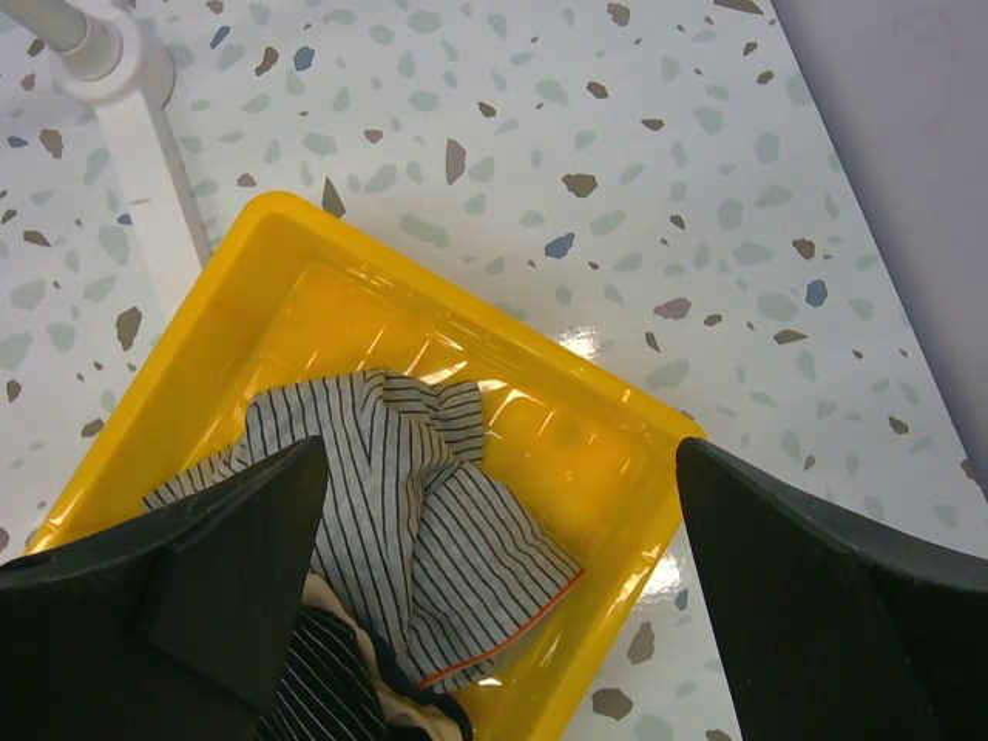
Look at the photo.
The side-to-side move that centers the gripper on the yellow tray at pixel (300, 297) is 11.5 centimetres to the left.
With the gripper as reference, the black pinstriped garment at pixel (434, 556) sits to the left.
The yellow tray at pixel (300, 297) appears at a camera distance of 34.1 centimetres.
